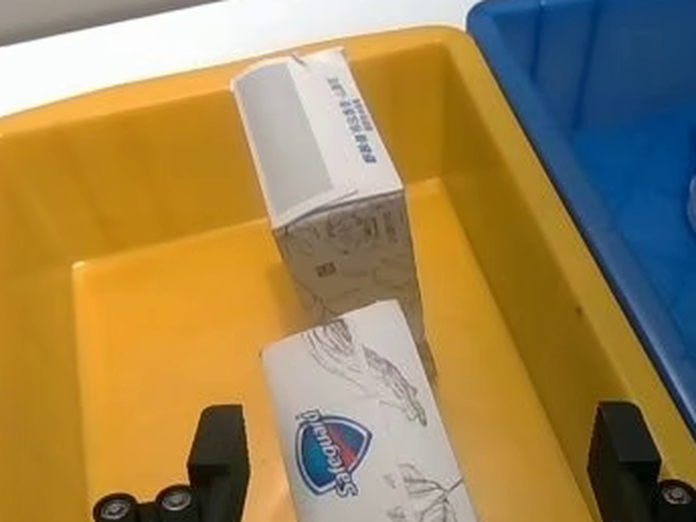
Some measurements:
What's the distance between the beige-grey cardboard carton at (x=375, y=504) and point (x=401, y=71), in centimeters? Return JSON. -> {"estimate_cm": 19.2}
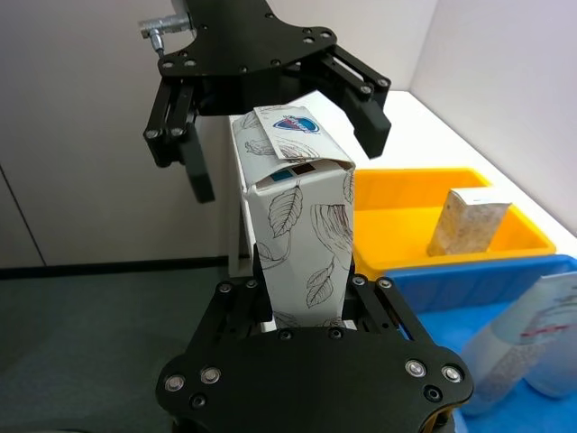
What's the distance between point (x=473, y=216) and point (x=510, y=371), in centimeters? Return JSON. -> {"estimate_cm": 18.0}
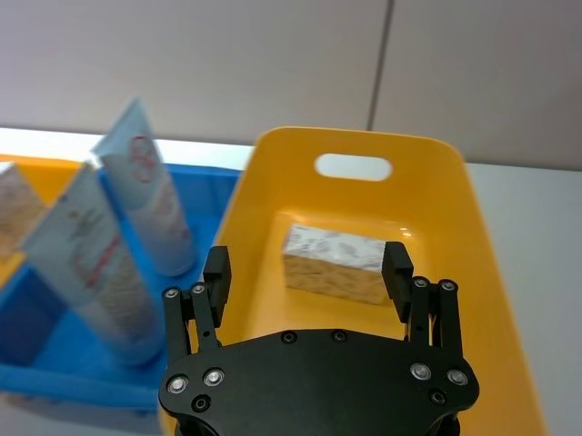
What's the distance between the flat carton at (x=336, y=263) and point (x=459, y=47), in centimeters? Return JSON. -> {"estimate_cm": 30.9}
